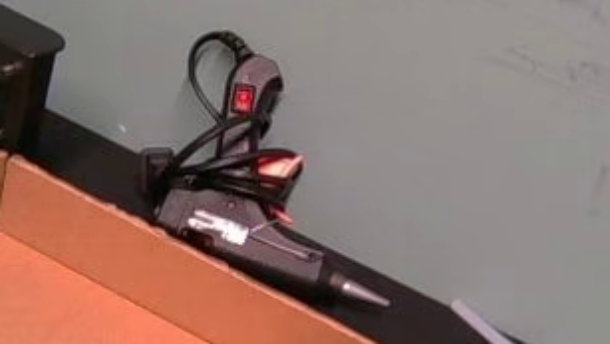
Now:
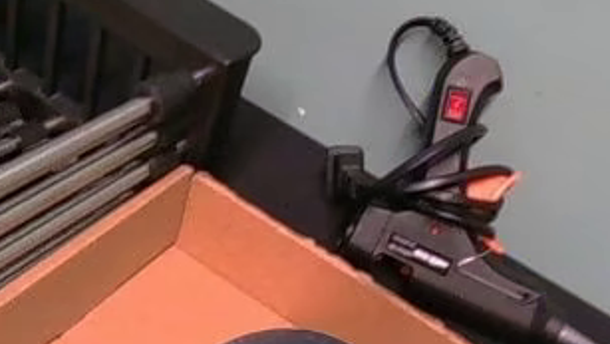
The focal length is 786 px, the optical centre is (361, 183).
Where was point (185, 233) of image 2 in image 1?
[4, 215]
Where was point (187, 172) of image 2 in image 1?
[2, 155]
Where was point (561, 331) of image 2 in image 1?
[344, 284]
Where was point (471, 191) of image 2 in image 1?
[261, 169]
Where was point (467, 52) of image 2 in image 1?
[251, 56]
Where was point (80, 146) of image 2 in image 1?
out of view
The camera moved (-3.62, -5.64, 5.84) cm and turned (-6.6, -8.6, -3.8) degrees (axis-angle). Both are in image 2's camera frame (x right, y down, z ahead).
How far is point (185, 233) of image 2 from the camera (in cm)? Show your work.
In image 1: (4, 215)
Lens distortion: small
Corrected for the turn = (4, 215) rotated by (6.6, 8.6, 3.8) degrees = (139, 106)
Parallax in y = 106 - 233 = -127 px
Pixels from centre = 106 - 183 = -77 px
Depth = (focal length * move down - pixels from centre * move ahead) / parallax = (786 * (-5.64) - (-77) * 5.84) / (-127) = (-4433.04 - (-449.68)) / (-127) = -3983.36 / (-127) = 31.4 cm
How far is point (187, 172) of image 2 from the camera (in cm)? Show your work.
In image 1: (2, 155)
Lens distortion: small
Corrected for the turn = (2, 155) rotated by (6.6, 8.6, 3.8) degrees = (138, 48)
Parallax in y = 48 - 172 = -124 px
Pixels from centre = 48 - 183 = -135 px
Depth = (focal length * move down - pixels from centre * move ahead) / parallax = (786 * (-5.64) - (-135) * 5.84) / (-124) = (-4433.04 - (-788.4)) / (-124) = -3644.64 / (-124) = 29.4 cm
